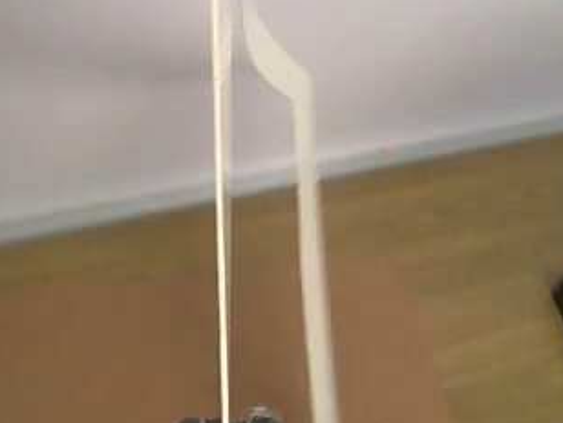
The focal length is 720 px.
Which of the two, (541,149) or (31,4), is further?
(541,149)

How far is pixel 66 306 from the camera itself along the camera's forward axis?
547 millimetres

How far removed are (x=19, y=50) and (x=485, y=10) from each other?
0.366 m

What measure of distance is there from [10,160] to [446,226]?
37.2 centimetres

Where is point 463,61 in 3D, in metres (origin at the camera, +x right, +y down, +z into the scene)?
(0.156, -0.130, 0.632)

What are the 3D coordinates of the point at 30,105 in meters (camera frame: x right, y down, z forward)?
(-0.181, -0.076, 0.502)

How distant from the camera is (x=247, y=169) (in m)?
0.642

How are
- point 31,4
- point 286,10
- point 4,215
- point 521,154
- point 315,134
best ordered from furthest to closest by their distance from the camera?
point 521,154, point 315,134, point 4,215, point 286,10, point 31,4

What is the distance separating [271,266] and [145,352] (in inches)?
4.98

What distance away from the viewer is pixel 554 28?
0.643 metres

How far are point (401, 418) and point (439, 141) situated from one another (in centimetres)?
28.8

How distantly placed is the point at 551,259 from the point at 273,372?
0.879ft

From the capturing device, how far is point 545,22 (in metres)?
0.631

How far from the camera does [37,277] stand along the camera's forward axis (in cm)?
56.1

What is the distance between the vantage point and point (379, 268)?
60.4 centimetres

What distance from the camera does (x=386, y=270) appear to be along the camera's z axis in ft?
1.980

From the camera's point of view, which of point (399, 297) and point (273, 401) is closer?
point (273, 401)

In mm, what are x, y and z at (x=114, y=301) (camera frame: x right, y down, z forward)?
(-131, 70, 556)

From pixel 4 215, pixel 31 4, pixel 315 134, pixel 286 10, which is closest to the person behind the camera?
pixel 31 4

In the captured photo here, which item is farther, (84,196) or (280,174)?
(280,174)

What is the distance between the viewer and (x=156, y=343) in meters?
0.537

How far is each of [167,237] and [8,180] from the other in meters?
0.137

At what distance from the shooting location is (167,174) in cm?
61.4
